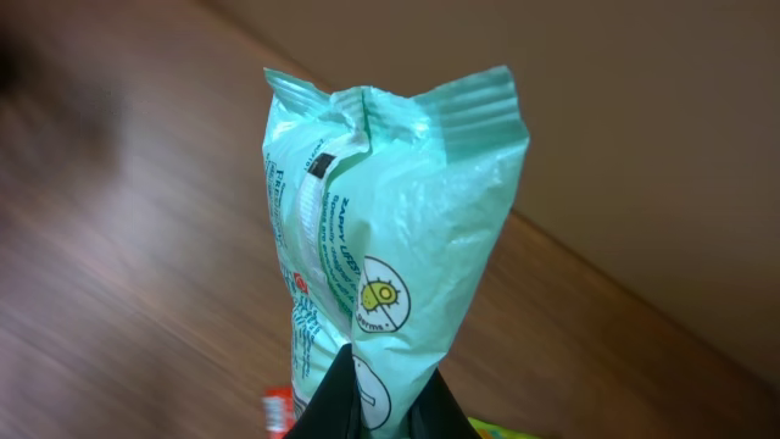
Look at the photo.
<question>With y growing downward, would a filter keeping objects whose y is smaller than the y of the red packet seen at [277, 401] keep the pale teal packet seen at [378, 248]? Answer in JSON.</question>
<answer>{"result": "yes"}</answer>
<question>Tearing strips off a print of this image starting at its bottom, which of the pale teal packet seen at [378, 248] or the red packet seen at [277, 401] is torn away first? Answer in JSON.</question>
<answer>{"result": "the red packet"}</answer>
